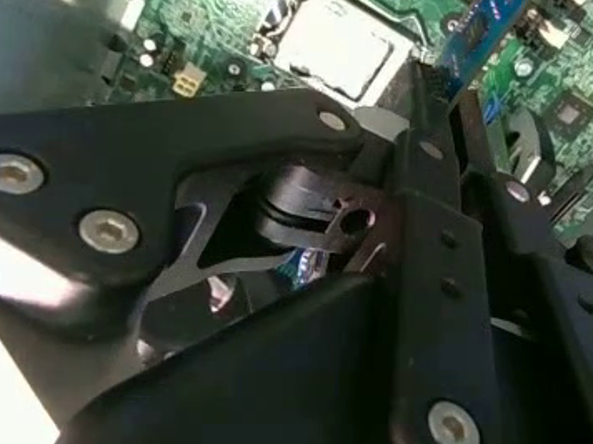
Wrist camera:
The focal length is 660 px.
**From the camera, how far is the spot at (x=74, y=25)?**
260 millimeters

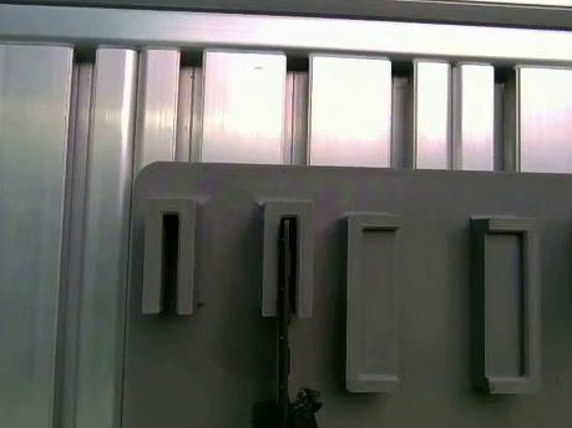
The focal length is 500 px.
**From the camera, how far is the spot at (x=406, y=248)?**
179 millimeters

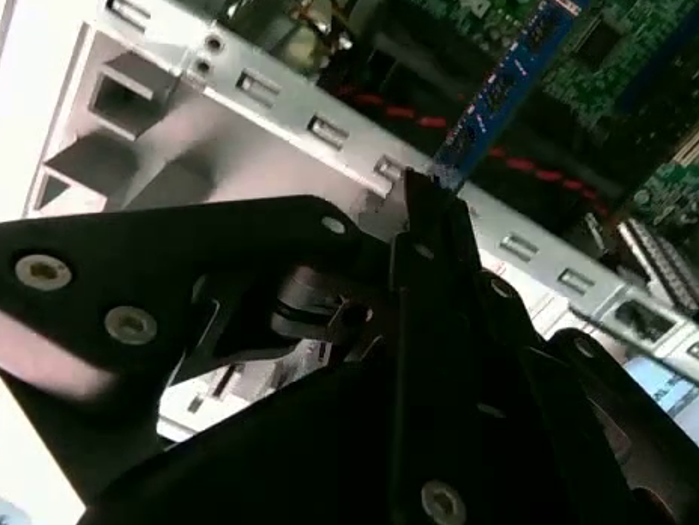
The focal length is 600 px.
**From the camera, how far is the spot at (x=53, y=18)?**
328 millimeters

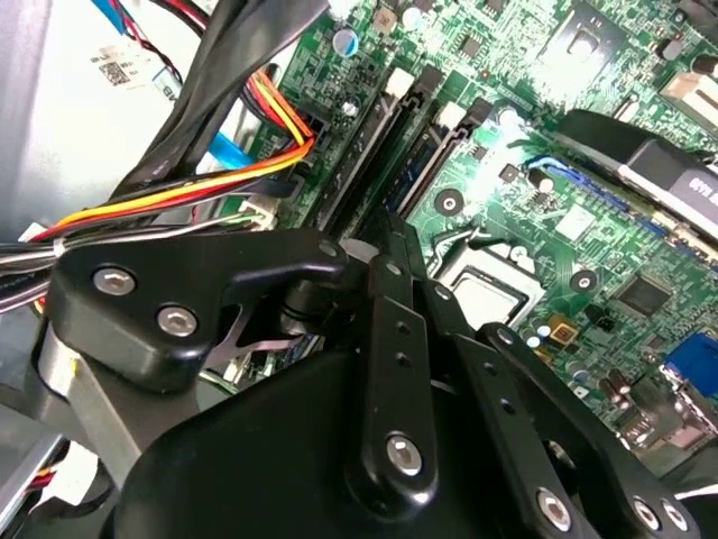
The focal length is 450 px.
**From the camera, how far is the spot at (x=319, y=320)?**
115 millimeters

